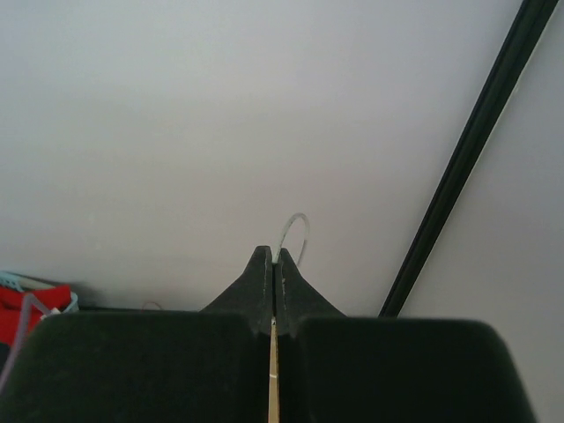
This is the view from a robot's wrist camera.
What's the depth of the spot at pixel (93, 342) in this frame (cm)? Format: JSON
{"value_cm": 3.2}
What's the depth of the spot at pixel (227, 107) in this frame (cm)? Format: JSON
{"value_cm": 55.4}
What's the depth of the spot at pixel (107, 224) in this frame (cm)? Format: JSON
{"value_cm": 68.3}
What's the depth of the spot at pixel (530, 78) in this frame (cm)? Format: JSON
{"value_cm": 48.2}
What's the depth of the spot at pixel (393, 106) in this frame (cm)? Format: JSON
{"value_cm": 55.1}
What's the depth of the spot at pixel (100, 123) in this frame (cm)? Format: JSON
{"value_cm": 56.7}
